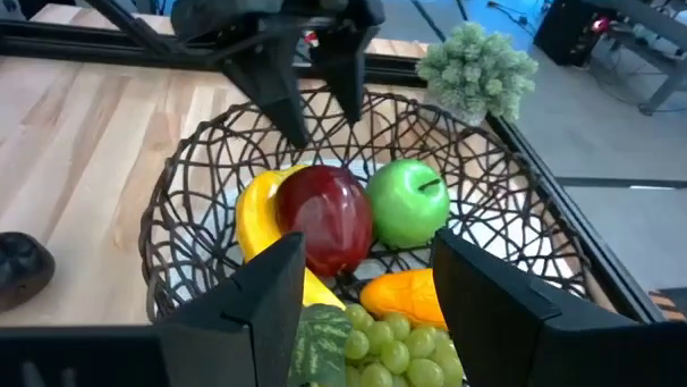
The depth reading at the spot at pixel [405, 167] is 13.2 inches.
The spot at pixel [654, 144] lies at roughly 90.2 inches from the camera.
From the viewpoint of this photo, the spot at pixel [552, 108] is 95.5 inches away.
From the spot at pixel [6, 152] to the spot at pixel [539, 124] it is 97.1 inches.
